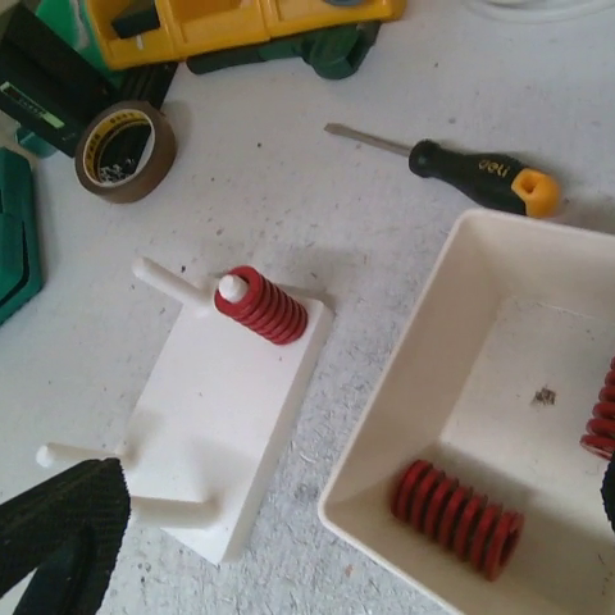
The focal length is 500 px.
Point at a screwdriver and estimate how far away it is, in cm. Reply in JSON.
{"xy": [497, 180], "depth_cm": 26.6}
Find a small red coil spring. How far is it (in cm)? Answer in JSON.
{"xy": [442, 509], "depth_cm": 21.4}
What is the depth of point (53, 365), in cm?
42.1
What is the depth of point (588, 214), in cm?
26.1
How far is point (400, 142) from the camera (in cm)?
34.5
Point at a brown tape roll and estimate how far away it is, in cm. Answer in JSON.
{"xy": [130, 114], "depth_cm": 47.7}
